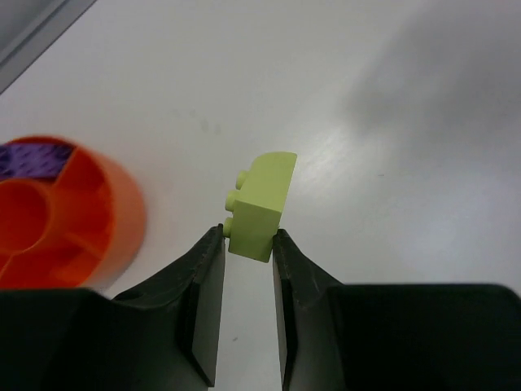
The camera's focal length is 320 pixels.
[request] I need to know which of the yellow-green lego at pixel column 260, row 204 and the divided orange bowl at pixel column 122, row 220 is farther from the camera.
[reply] The divided orange bowl
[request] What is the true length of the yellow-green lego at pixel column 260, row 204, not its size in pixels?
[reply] 0.051 meters
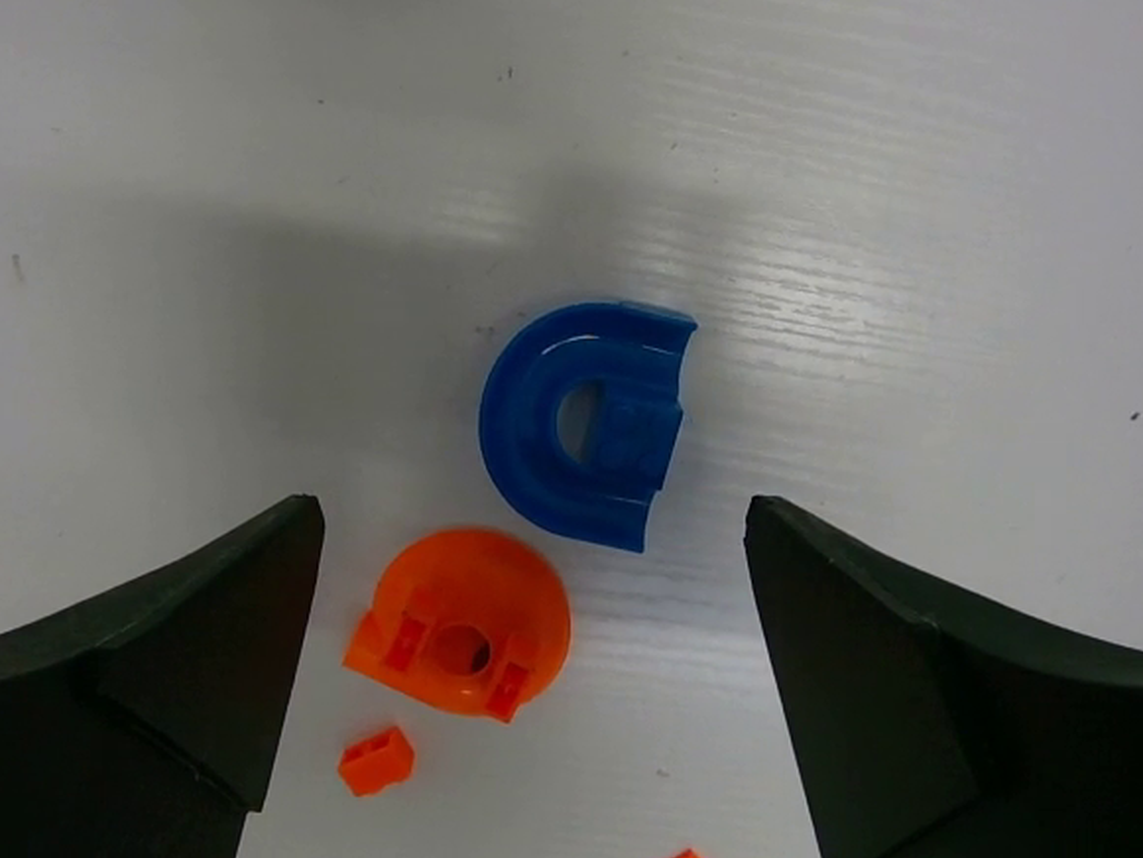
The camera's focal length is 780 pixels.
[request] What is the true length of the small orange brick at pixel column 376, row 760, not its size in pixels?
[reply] 0.019 meters
